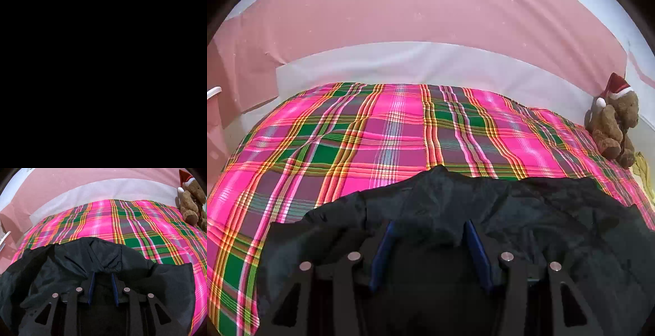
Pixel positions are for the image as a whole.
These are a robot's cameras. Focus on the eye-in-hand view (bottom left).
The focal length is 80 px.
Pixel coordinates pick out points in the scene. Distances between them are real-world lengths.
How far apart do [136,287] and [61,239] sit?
0.890 feet

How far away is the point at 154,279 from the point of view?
0.093 metres

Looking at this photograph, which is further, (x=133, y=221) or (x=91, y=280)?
(x=133, y=221)

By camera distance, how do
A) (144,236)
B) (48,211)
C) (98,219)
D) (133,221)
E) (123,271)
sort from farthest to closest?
(48,211) > (98,219) > (133,221) > (144,236) > (123,271)

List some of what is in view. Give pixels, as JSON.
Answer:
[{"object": "jacket", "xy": [77, 261]}]

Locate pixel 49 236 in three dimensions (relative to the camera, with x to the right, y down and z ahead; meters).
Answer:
(-0.249, -0.088, 0.304)

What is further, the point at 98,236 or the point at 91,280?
the point at 98,236

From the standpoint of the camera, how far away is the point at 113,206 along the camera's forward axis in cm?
36.6

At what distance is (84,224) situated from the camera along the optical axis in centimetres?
28.8

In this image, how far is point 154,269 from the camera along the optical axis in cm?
10.1

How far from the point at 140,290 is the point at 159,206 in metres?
0.502

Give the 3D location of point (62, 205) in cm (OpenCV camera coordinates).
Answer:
(-31.2, -38.7, 47.4)

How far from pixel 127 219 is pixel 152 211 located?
17.8 centimetres

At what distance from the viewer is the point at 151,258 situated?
149mm

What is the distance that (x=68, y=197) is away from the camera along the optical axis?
42.9 centimetres

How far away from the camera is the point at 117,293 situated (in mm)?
72

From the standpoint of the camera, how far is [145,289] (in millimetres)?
94

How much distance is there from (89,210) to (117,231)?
0.242 meters
